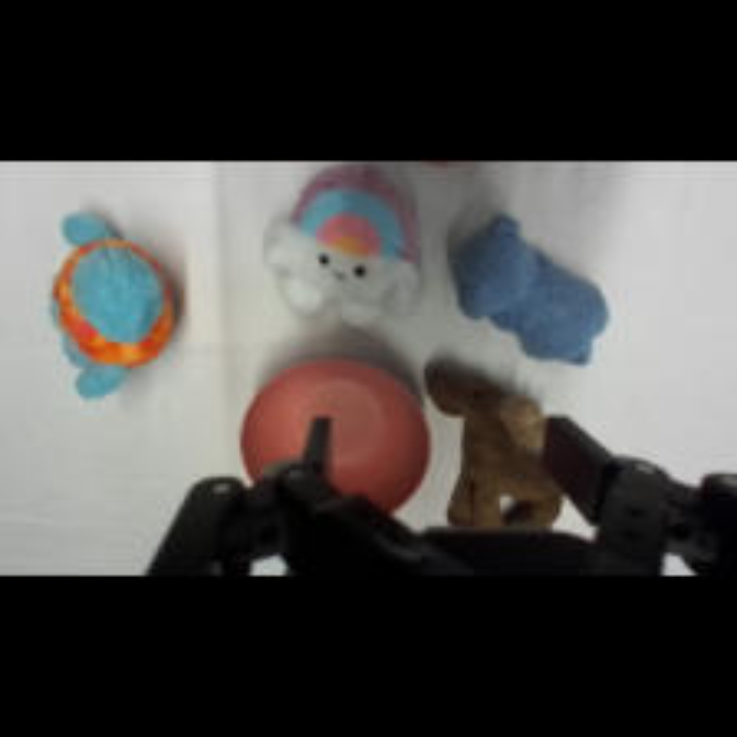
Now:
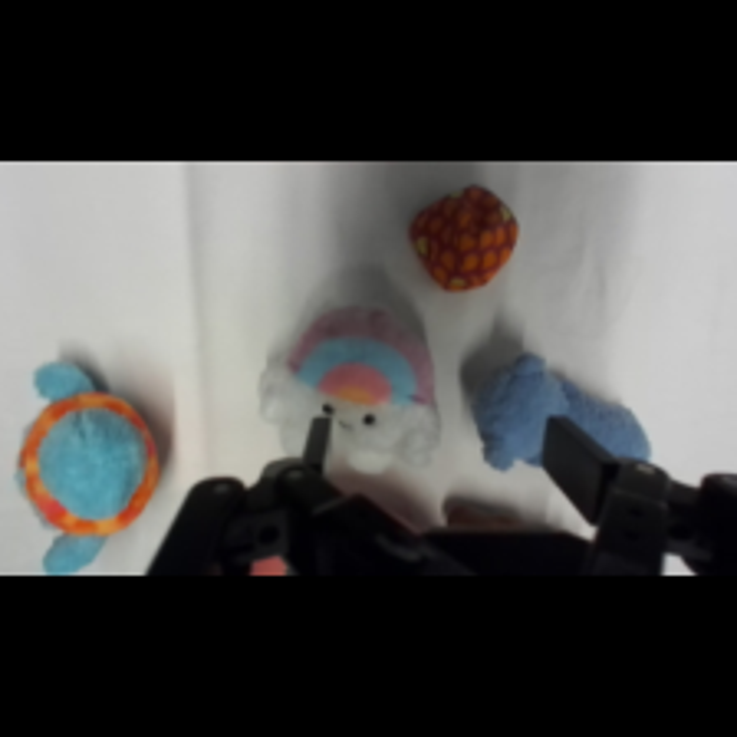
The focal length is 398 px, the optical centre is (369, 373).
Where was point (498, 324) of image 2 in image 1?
[482, 195]
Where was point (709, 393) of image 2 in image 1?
[670, 276]
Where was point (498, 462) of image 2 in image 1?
[470, 309]
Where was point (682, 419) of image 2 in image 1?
[643, 300]
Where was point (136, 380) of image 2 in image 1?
[152, 238]
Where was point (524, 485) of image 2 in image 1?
[497, 354]
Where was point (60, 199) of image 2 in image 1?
out of view
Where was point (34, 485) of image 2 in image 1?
[68, 309]
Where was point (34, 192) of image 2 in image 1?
out of view
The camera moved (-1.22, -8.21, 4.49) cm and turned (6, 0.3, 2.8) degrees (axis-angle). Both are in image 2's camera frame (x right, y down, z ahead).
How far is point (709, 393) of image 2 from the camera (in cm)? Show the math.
In image 1: (670, 276)
Lens distortion: small
Corrected for the turn = (670, 276) rotated by (-6, -0.3, -2.8) degrees = (656, 305)
Shift in y = 305 - 393 = -88 px
Pixels from centre = 305 - 373 = -68 px
Depth = (focal length × move down - pixels from centre × move ahead) / shift = (398 × (-8.21) - (-68) × 4.49) / (-88) = (-3267.58 - (-305.32)) / (-88) = -2962.26 / (-88) = 33.7 cm
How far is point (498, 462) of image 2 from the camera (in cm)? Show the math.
In image 1: (470, 309)
Lens distortion: small
Corrected for the turn = (470, 309) rotated by (-6, -0.3, -2.8) degrees = (464, 347)
Shift in y = 347 - 462 = -115 px
Pixels from centre = 347 - 373 = -26 px
Depth = (focal length × move down - pixels from centre × move ahead) / shift = (398 × (-8.21) - (-26) × 4.49) / (-115) = (-3267.58 - (-116.74)) / (-115) = -3150.84 / (-115) = 27.4 cm
